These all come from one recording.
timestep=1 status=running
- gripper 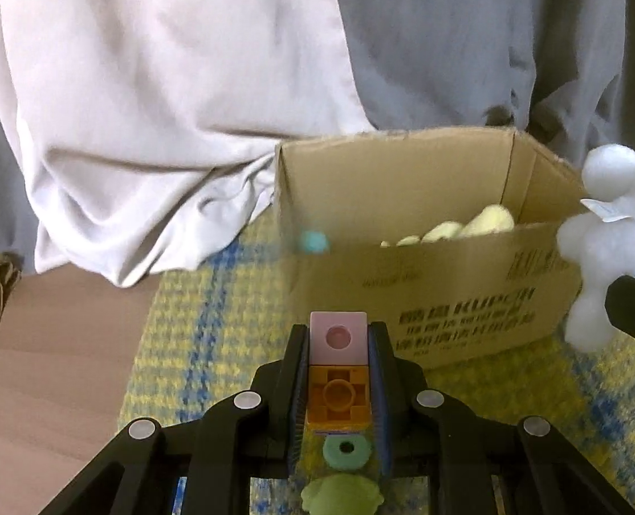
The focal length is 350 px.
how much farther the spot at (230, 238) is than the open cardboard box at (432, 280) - 23.3cm.
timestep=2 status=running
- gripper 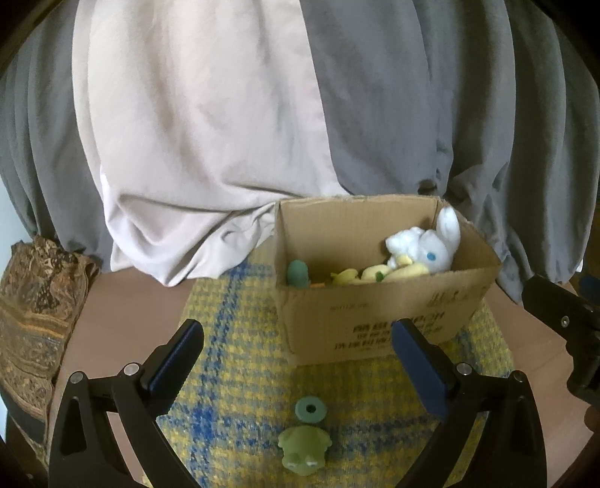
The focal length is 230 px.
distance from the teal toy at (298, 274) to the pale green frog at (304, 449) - 19.8cm.
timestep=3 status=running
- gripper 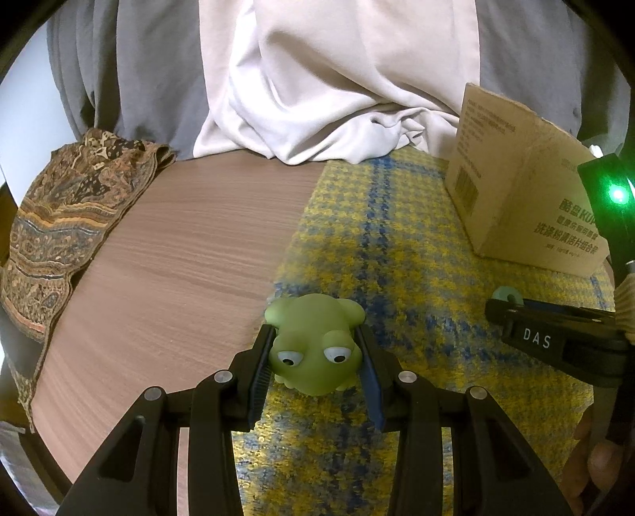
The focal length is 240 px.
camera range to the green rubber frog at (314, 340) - 9.0cm.
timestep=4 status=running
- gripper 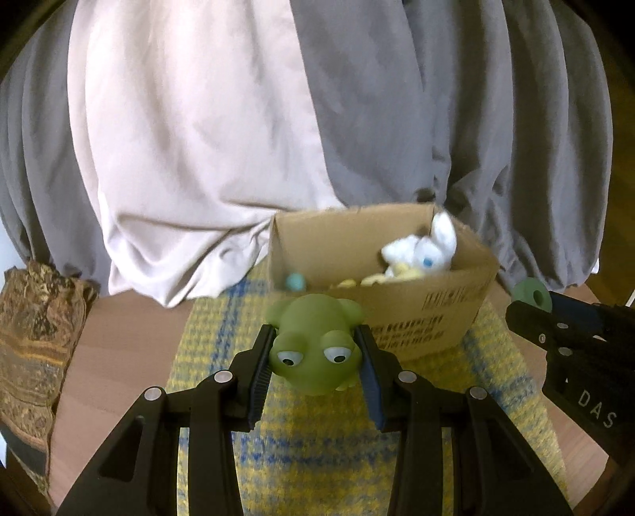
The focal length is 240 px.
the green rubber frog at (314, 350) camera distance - 8.9cm.
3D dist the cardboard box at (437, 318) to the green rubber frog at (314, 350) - 19.2cm.
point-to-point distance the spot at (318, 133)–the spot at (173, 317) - 41.5cm.
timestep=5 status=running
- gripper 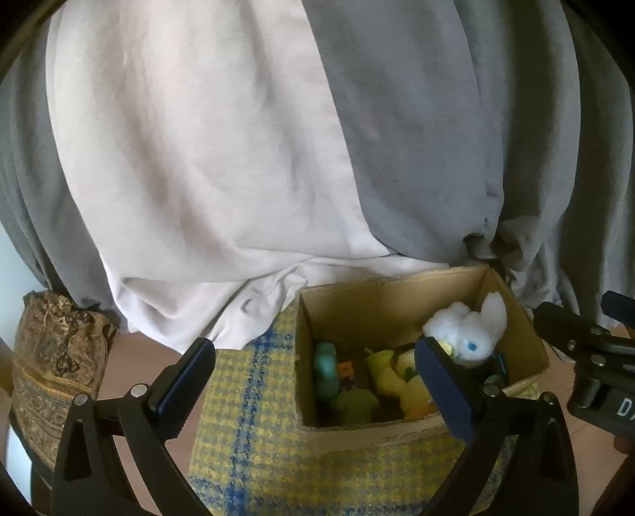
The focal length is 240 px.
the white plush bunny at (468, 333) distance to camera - 21.9cm.
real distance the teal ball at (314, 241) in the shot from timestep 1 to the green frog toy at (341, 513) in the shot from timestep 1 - 20.7cm.
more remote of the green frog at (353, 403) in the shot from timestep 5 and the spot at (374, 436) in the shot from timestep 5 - The green frog at (353, 403) in the shot from timestep 5.
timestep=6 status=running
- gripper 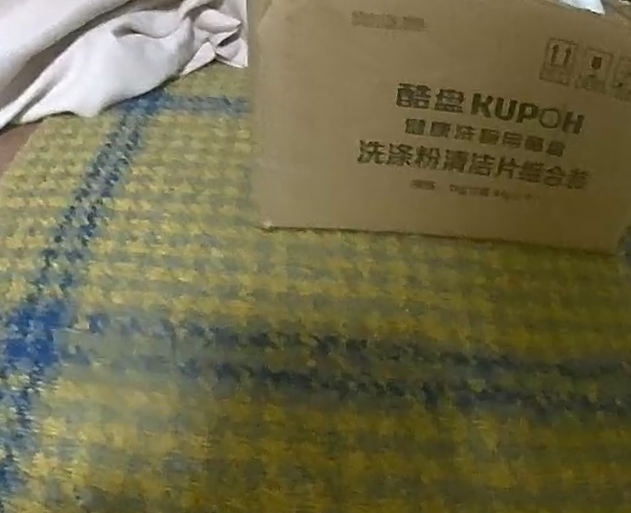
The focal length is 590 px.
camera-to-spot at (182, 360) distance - 25.3cm.
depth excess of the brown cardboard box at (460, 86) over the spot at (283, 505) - 7.8cm.
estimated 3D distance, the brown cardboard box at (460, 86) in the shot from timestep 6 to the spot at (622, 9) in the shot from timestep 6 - 16.2cm.
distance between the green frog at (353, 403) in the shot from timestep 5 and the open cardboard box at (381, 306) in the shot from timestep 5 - 11.4cm.
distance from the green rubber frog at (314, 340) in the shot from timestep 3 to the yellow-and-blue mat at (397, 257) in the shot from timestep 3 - 14.4cm.
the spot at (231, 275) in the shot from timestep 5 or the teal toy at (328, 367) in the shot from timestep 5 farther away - The spot at (231, 275) in the shot from timestep 5.
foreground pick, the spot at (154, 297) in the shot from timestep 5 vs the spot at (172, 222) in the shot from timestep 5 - The spot at (172, 222) in the shot from timestep 5.
